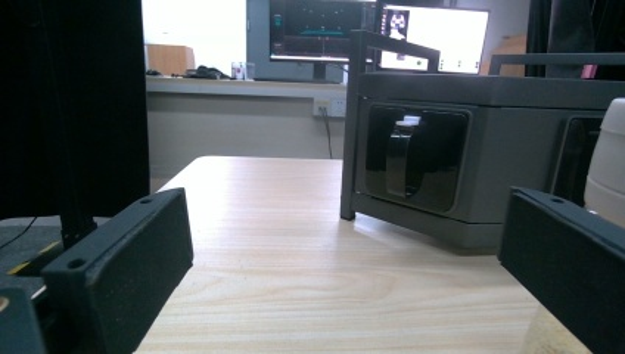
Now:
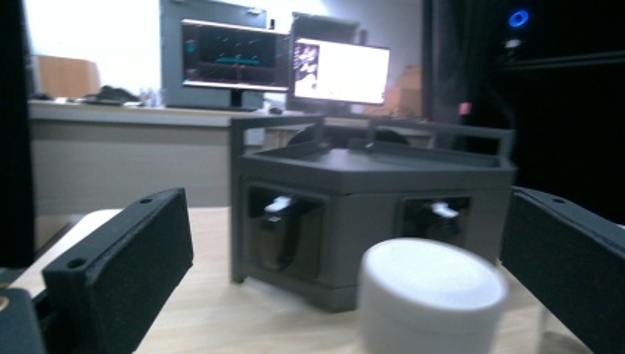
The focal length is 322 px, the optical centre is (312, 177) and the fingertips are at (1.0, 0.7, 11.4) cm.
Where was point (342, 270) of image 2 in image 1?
[483, 201]
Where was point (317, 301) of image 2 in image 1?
[446, 239]
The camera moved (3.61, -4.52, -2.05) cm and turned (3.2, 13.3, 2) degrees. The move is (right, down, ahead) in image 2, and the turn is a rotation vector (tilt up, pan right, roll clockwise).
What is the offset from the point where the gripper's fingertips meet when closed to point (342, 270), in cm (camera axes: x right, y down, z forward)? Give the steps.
Same point in image 1: (483, 201)
Lens distortion: small
Without the rotation = (483, 201) rotated by (-3.2, -13.3, -2) degrees = (398, 212)
Shift in y = 212 - 270 = -58 px
Pixels from centre = 212 - 177 = 35 px
Depth = (focal length * move down - pixels from centre * move ahead) / shift = (322 * (-4.52) - 35 * (-2.05)) / (-58) = (-1455.44 - (-71.75)) / (-58) = -1383.69 / (-58) = 23.9 cm
Right of the camera = (x - centre x) * depth / focal length = (342 - 312) * 23.9 / 322 = 2.2 cm
Down from the camera = (y - centre y) * depth / focal length = (270 - 177) * 23.9 / 322 = 6.9 cm
From the fingertips = (right, down, depth) - fingertips = (2.2, 6.9, 23.9) - (1.0, 0.7, 11.4) = (1.2, 6.2, 12.5) cm
Between the fingers? no
